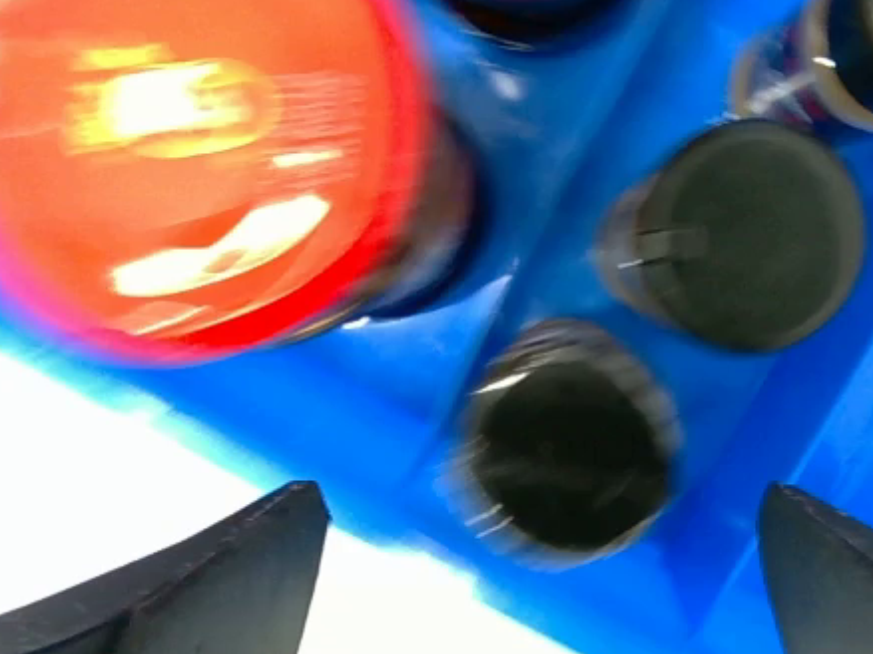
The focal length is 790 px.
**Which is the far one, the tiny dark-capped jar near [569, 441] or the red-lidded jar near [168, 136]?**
The tiny dark-capped jar, by depth.

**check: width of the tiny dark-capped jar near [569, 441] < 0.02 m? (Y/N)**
N

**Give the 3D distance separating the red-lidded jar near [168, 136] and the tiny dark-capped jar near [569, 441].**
Looks like 77 mm.

